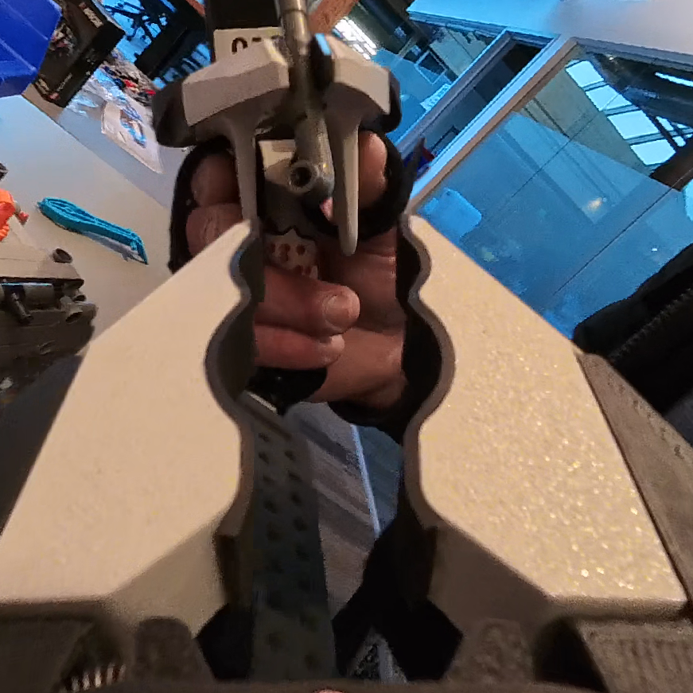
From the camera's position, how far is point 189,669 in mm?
59

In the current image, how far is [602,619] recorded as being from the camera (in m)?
0.064

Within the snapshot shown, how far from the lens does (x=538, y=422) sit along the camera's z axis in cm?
8.4

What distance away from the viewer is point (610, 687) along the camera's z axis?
0.059m

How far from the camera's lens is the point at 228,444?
0.262 feet

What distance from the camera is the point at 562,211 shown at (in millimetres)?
3648

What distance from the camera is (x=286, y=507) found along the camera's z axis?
396 mm

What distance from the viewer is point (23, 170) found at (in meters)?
0.488

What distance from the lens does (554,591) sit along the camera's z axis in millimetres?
66
